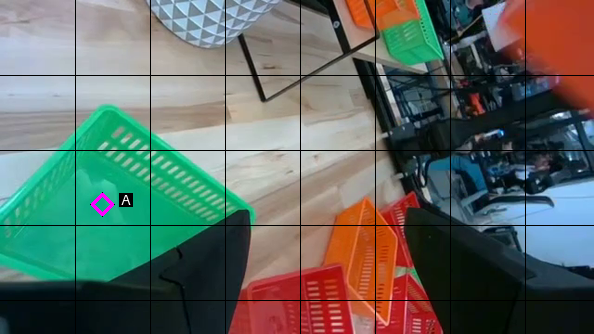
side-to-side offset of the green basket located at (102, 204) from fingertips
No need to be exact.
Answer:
17 centimetres to the left
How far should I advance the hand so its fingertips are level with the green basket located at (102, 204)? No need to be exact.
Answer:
12 centimetres
